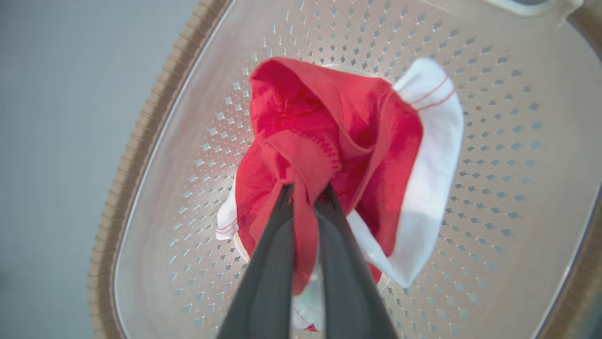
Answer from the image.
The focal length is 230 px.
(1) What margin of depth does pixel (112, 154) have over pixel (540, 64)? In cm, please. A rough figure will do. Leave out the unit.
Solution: 16
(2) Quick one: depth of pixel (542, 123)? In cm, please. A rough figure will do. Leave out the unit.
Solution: 15
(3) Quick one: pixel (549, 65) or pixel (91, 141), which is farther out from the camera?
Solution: pixel (91, 141)
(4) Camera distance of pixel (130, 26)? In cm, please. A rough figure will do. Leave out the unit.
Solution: 30
